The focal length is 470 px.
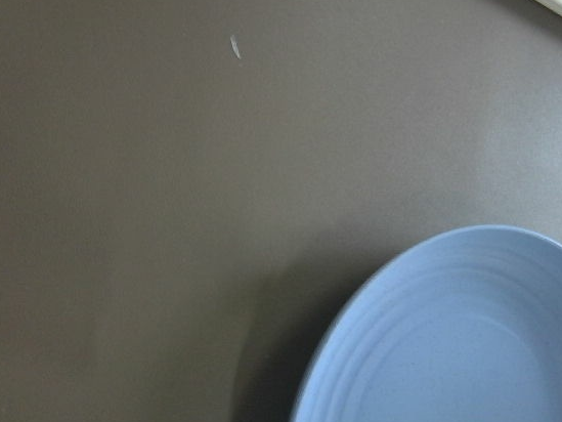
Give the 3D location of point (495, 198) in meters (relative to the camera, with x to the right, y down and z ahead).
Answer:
(0.124, -0.007, 0.272)

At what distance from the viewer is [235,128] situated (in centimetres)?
21.8

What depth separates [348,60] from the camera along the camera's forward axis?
0.243 meters

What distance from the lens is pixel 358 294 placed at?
203 mm

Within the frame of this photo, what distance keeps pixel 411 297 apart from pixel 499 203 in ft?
0.288

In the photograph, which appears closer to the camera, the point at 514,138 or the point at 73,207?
the point at 73,207

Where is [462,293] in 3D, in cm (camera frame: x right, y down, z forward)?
(9.4, 4.3, 24.7)

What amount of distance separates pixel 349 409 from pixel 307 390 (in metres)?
0.035

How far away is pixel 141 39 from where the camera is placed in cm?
20.6

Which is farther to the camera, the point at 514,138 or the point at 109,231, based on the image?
the point at 514,138

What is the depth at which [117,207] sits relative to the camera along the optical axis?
19.7 centimetres

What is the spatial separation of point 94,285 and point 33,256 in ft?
0.083

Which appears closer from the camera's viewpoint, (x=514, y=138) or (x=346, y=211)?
(x=346, y=211)

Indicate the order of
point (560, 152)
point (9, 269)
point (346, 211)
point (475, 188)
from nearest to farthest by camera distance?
point (9, 269), point (346, 211), point (475, 188), point (560, 152)

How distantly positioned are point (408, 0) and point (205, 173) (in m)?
0.153

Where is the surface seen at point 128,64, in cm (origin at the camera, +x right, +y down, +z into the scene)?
(-6.5, -6.3, 20.3)

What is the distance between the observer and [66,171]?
0.191m

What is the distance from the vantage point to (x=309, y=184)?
230 millimetres

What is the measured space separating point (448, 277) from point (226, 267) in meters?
0.112

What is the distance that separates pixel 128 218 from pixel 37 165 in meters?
0.040

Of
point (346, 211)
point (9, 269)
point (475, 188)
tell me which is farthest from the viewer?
point (475, 188)

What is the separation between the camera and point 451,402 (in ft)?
0.803

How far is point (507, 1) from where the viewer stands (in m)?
0.288
